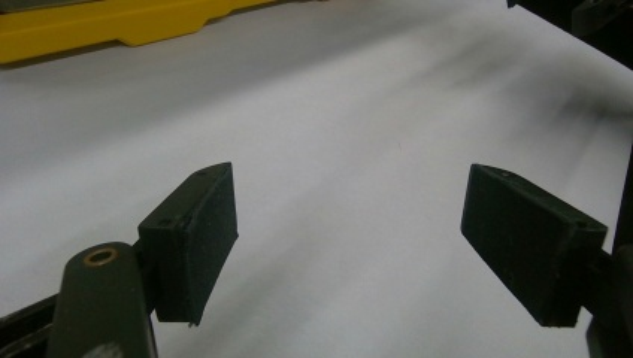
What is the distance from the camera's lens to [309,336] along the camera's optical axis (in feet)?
0.452

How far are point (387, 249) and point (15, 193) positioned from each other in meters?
0.174

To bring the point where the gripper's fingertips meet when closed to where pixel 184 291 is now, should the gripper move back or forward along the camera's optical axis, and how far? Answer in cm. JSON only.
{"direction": "back", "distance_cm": 4.4}

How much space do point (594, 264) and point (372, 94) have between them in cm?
20.4

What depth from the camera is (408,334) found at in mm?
150

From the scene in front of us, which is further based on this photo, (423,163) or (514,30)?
(514,30)

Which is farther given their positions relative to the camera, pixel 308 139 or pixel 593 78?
pixel 593 78

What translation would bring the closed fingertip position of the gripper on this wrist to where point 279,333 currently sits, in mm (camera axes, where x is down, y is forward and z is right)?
(63, 23, -25)

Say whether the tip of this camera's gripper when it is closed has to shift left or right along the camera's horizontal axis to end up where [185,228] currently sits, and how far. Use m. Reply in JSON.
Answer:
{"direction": "left", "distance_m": 0.036}

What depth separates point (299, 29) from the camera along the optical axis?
0.279m

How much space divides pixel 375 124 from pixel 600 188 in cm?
19.7

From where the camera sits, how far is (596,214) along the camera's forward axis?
0.241 m

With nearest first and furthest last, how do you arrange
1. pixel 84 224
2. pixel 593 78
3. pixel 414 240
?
pixel 84 224, pixel 414 240, pixel 593 78

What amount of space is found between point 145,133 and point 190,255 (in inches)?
5.22

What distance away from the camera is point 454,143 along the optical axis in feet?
0.803

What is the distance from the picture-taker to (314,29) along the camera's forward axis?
286 millimetres

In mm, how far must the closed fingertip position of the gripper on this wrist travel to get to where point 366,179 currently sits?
90

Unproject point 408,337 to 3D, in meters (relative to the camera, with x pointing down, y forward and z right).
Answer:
(0.073, 0.149, 0.042)

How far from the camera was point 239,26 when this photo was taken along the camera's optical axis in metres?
0.258

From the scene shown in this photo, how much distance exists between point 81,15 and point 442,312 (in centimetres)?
25.1

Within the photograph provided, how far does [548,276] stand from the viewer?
7.2cm

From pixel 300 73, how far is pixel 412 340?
0.621ft

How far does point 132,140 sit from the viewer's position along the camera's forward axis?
170 mm

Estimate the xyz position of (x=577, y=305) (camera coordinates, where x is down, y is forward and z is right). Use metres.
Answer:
(0.028, 0.070, 0.057)

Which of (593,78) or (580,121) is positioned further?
(593,78)

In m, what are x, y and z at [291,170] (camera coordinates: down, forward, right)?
(-0.005, 0.188, -0.014)

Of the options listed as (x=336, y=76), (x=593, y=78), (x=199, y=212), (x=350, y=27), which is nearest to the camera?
(x=199, y=212)
